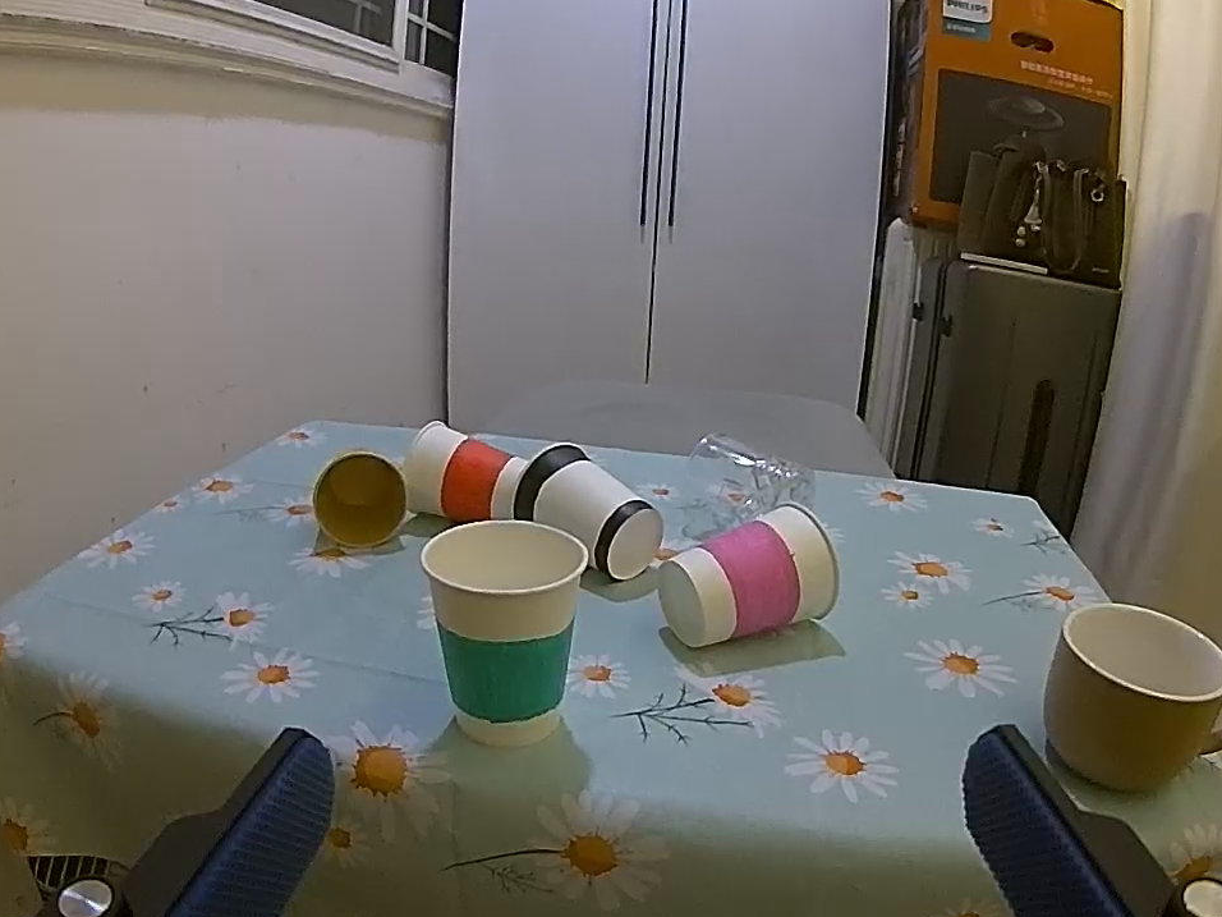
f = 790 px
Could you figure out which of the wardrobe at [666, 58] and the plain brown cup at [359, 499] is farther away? The wardrobe is deeper.
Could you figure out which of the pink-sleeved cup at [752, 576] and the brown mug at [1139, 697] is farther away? The pink-sleeved cup is deeper.
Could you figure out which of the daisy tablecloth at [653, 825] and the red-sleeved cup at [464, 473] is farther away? The red-sleeved cup is deeper.
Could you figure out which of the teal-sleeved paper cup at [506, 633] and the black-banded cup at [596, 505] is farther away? The black-banded cup is deeper.
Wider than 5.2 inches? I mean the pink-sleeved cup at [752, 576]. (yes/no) no
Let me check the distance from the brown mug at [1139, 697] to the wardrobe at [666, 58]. 170.7 centimeters or so.
